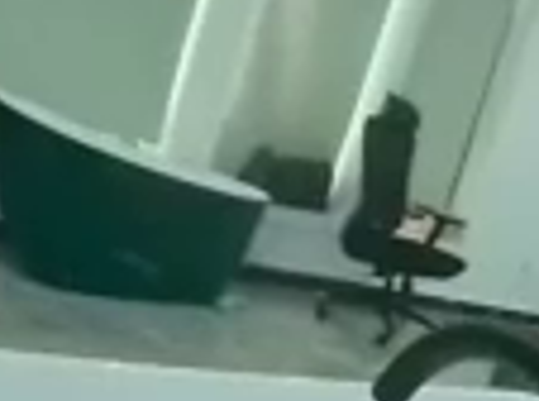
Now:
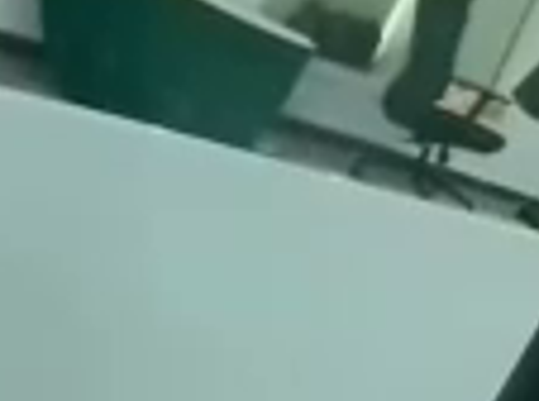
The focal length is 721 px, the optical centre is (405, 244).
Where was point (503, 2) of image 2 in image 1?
[447, 126]
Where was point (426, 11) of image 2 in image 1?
[373, 148]
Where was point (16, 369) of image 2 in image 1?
out of view
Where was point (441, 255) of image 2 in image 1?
out of view
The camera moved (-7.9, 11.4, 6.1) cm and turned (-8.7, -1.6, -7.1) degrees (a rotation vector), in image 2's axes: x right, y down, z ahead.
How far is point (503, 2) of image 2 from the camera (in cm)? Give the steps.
Same point in image 1: (447, 126)
Lens distortion: too large to triangulate
Estimated depth ≈ 423.5 cm
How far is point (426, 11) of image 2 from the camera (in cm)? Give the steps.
Same point in image 1: (373, 148)
Lens distortion: too large to triangulate
Estimated depth ≈ 355.5 cm
